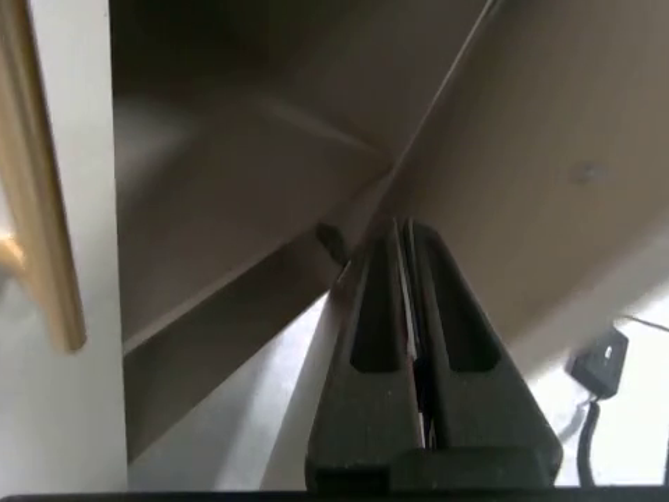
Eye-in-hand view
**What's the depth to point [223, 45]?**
54.9 cm

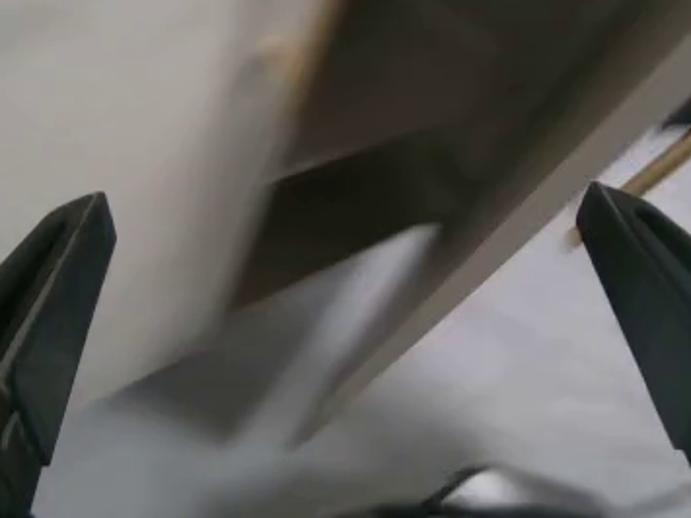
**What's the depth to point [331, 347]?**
90.2 cm

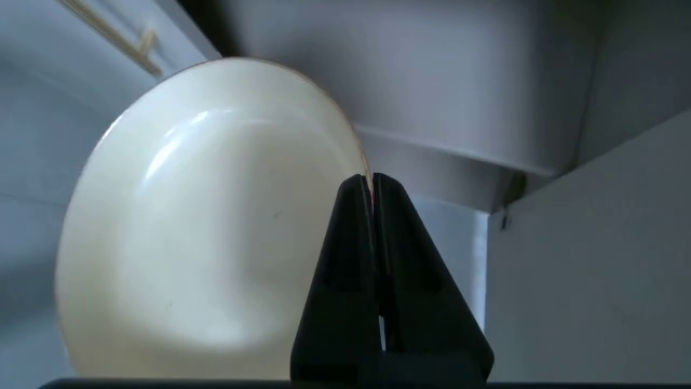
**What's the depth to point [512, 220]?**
47.8 cm

